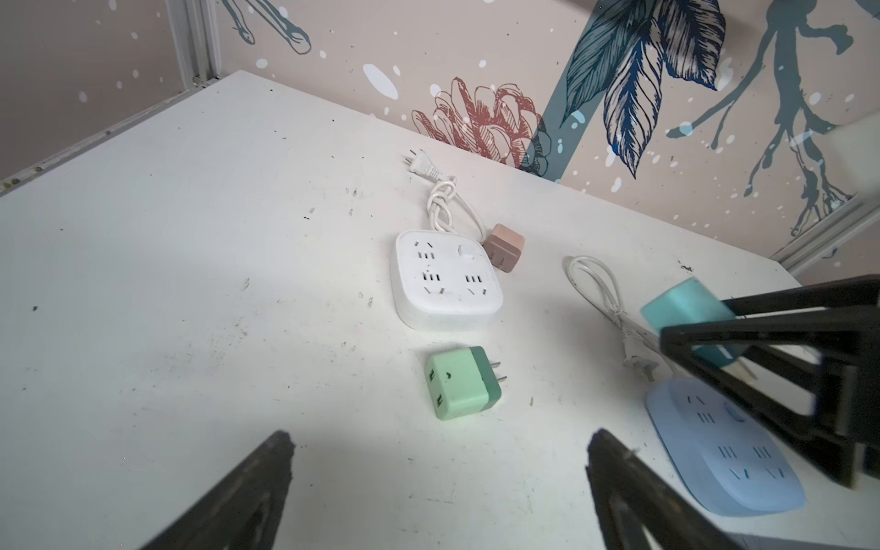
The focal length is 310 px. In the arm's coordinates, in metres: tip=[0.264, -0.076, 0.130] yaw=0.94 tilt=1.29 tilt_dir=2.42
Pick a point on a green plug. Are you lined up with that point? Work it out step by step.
Green plug: pixel (462, 382)
Going straight down, the gripper lands at: (367, 526)
Gap right in the picture ≈ 0.052 m
Gap up in the picture ≈ 0.074 m
Picture right, in the arm's axes = (cos(yaw), sin(yaw)) = (cos(0.94), sin(0.94)) = (0.590, 0.808)
Picture up, in the arm's axes = (-sin(yaw), cos(yaw)) = (-0.808, 0.590)
Move = gap right × picture right + gap up × picture up = 0.052 × (0.590, 0.808) + 0.074 × (-0.808, 0.590) = (-0.029, 0.086) m
Goal = tip + move = (0.264, -0.076) + (-0.029, 0.086) = (0.235, 0.010) m
Distance to move = √((-0.029)² + 0.086²) = 0.091 m
Lined up (within 0.02 m)? 0.091 ≥ 0.02, so no
